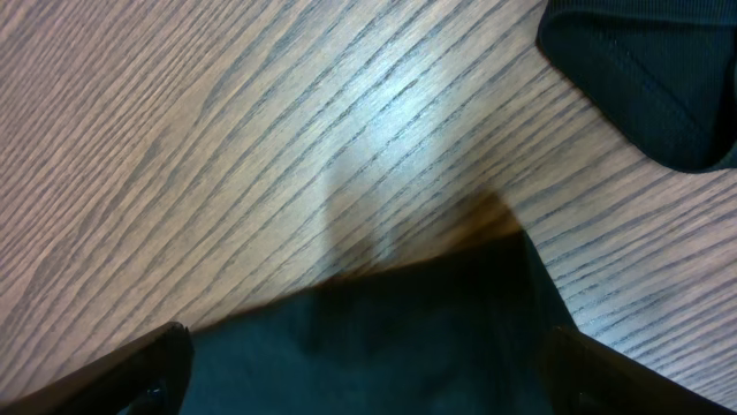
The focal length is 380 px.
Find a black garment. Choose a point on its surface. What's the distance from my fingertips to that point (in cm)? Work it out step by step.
Where the fingertips would meet: pixel (364, 343), depth ≈ 9.5 cm
Black garment: pixel (410, 340), depth ≈ 17.2 cm
Forward = object depth − fingertip depth = 17.2 − 9.5 = 7.7 cm
Right of the fingertips ≈ 2.1 cm
Down from the fingertips ≈ 2.7 cm
Total distance = √(forward² + right² + down²) = √(7.7² + 2.1² + 2.7²) = 8.4 cm
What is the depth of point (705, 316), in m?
0.148
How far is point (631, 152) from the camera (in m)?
0.142
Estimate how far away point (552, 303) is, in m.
0.156
